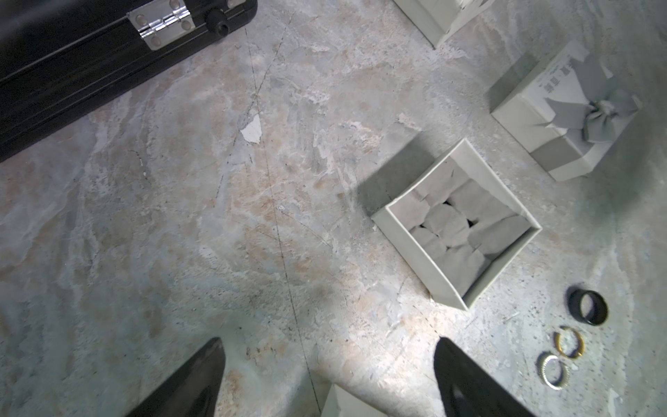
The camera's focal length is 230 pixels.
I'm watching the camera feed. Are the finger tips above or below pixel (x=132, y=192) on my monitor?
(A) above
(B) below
B
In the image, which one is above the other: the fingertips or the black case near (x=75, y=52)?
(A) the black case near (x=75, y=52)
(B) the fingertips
A
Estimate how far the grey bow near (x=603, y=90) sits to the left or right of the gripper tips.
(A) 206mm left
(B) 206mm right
B
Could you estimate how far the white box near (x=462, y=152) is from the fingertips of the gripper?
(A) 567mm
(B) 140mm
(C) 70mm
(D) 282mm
B
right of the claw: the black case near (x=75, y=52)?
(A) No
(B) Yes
A
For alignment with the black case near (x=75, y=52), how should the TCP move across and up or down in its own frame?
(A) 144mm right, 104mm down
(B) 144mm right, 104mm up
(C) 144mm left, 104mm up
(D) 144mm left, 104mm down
C
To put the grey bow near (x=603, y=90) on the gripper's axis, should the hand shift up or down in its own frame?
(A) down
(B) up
B
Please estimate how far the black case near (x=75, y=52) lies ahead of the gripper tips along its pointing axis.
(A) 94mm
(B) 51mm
A
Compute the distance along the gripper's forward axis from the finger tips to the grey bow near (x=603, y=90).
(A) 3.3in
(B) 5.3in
B
